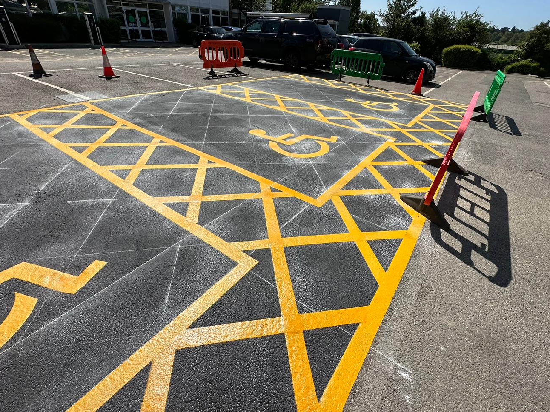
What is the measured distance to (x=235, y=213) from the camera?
3.53 meters

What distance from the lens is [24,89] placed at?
7626 millimetres

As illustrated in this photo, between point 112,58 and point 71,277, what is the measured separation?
15852 millimetres

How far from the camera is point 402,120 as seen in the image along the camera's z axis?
741cm

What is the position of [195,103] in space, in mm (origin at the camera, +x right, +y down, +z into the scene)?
(-2113, -2781, 7459)

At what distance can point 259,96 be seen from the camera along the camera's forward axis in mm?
8672

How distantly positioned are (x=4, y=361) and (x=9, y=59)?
16273mm

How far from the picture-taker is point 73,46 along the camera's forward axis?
63.7ft

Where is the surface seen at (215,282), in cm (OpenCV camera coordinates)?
(-53, 69, 263)

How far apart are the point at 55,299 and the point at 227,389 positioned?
163 centimetres

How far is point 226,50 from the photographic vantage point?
38.6ft

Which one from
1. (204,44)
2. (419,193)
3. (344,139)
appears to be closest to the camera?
(419,193)

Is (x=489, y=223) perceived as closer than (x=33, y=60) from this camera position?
Yes

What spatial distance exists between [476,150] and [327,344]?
5.82 m

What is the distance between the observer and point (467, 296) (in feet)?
8.41

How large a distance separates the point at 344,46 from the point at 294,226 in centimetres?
1439

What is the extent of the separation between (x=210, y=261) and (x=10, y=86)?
9038 millimetres

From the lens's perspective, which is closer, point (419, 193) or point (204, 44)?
point (419, 193)

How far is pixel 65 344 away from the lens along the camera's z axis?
2153mm

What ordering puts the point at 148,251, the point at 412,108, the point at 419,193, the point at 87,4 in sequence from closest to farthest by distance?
1. the point at 148,251
2. the point at 419,193
3. the point at 412,108
4. the point at 87,4

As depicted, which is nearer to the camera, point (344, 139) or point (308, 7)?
point (344, 139)

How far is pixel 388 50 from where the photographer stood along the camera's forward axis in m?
12.5

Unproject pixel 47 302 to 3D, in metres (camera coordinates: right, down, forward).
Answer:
(-1.81, 0.76, 2.42)
